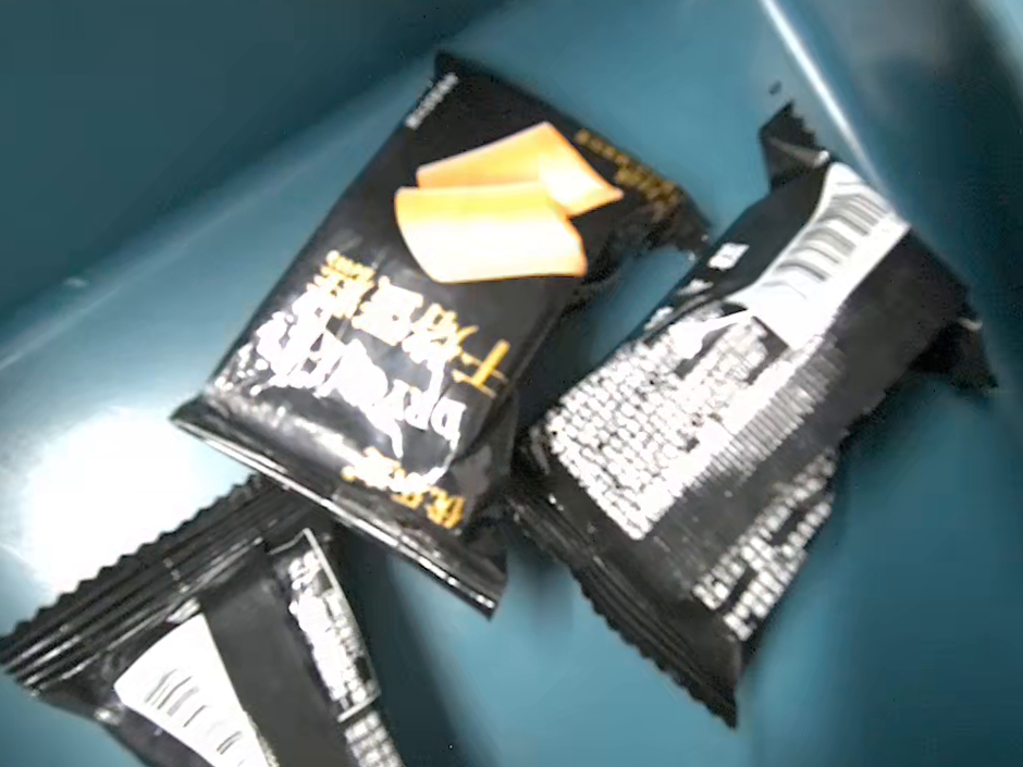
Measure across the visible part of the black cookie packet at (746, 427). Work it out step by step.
Real size ~ 7.1 cm
Edges: (602, 614), (904, 223)
Size in pixels = sqrt((904 - 602)**2 + (614 - 223)**2) = 494 px
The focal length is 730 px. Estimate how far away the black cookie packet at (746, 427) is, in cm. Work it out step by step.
Distance from the camera = focal length * real size / size in pixels = 730 * 7.1 / 494 = 10.5 cm
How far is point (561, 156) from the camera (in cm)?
11.1
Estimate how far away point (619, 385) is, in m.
0.110
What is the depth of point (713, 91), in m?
0.119
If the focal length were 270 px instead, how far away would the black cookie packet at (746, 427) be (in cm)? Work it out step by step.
Distance from the camera = focal length * real size / size in pixels = 270 * 7.1 / 494 = 3.9 cm
